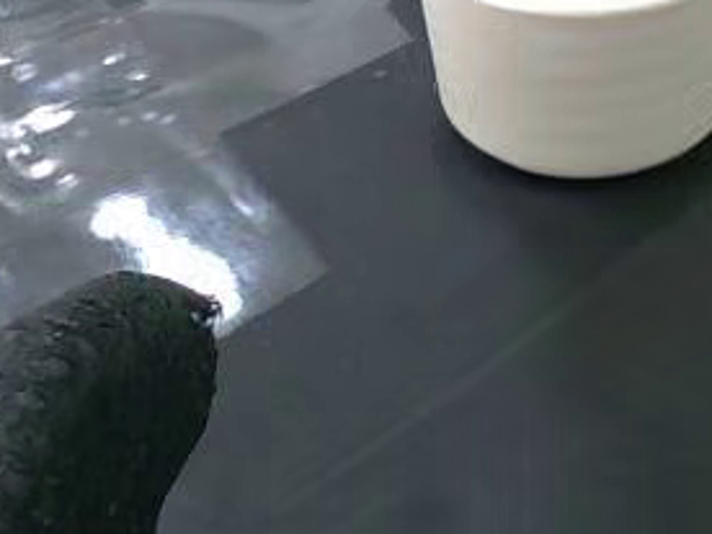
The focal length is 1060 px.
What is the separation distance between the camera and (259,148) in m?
0.263

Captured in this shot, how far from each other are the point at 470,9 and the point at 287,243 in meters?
0.068

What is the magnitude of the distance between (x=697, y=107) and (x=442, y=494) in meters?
0.102

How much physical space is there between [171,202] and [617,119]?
10.6 centimetres

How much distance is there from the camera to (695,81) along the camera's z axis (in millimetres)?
221

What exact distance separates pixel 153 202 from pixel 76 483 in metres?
0.185

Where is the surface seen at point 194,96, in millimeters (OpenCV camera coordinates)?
(-42, -44, 278)

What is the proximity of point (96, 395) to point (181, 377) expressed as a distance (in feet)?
0.060

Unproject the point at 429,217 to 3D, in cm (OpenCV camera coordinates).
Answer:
(1.7, -1.1, 23.9)

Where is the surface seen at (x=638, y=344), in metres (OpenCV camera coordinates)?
(0.056, 0.015, 0.208)

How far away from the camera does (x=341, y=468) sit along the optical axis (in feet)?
0.664

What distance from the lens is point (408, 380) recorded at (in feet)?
0.699

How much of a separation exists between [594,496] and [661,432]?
18 millimetres

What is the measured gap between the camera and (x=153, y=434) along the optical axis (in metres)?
0.092

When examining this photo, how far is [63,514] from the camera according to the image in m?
0.074

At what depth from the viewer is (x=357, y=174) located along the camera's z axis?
0.252 m

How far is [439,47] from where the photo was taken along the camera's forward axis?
233 millimetres

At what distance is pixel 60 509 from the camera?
0.243 ft
